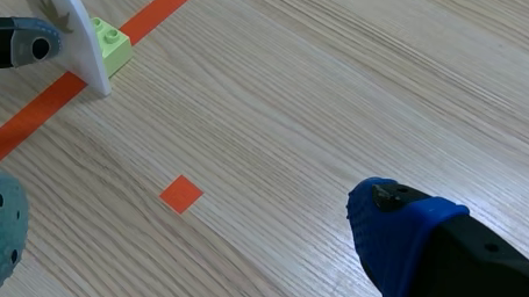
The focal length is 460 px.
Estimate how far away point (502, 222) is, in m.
0.281
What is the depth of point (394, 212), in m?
0.097
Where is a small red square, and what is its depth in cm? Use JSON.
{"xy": [180, 195], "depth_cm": 28.7}
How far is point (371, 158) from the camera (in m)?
0.299
